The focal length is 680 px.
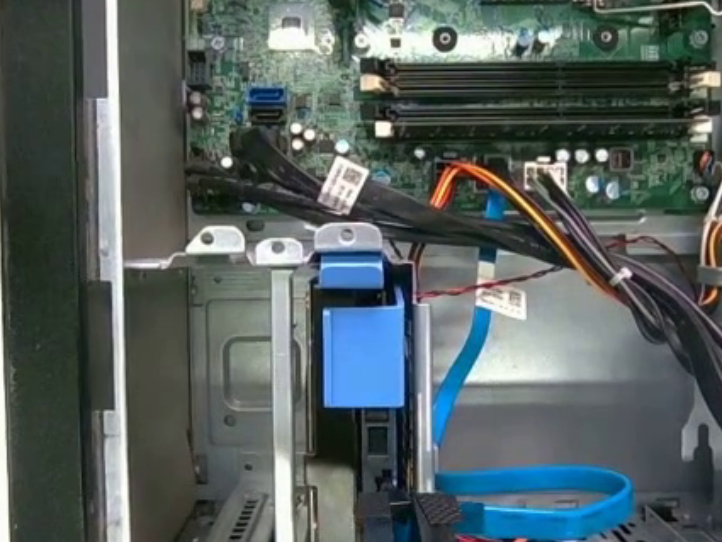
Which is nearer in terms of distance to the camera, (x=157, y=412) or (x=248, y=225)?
(x=157, y=412)

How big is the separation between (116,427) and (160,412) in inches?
4.15

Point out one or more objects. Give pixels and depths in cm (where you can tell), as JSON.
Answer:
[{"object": "blue cable", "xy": [537, 522]}, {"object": "disk", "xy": [361, 350], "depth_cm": 17.6}]

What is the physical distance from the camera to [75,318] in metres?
0.159

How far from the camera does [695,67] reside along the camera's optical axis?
0.988ft

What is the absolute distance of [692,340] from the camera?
0.242m

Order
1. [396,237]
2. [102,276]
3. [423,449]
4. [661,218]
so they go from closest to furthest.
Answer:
[102,276] < [423,449] < [396,237] < [661,218]

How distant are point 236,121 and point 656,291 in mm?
195

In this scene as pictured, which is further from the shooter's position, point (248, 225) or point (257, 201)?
point (248, 225)

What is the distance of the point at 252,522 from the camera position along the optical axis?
0.288 meters

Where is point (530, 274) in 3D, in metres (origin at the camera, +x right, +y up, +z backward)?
(0.069, -0.001, -0.274)

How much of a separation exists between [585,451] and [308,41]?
24.1 cm

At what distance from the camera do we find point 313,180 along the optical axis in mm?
251

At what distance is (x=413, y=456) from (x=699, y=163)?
0.212 meters

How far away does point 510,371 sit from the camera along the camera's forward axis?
336 millimetres

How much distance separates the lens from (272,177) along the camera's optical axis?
0.264 metres

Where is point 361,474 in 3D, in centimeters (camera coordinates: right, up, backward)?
(0.0, -5.5, -18.2)

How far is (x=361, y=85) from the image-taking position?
297mm
